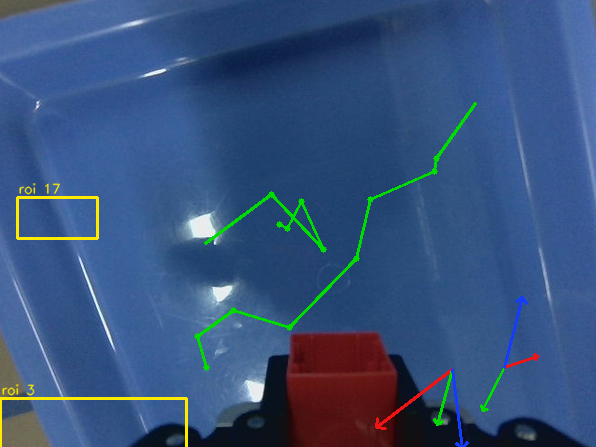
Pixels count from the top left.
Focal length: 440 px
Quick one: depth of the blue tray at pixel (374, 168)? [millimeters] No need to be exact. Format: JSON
{"estimate_mm": 195}

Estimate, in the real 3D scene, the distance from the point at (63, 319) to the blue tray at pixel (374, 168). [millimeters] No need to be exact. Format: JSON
{"estimate_mm": 145}

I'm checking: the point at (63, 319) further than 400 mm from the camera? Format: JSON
{"estimate": false}

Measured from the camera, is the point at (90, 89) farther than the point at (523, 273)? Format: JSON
{"estimate": false}

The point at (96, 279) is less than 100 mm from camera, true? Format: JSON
{"estimate": false}

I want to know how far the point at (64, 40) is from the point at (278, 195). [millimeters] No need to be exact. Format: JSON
{"estimate_mm": 99}

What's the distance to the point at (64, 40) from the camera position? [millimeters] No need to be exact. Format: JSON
{"estimate_mm": 157}

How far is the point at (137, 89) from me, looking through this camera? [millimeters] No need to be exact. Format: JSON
{"estimate_mm": 179}

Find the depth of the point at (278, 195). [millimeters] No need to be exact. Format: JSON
{"estimate_mm": 193}

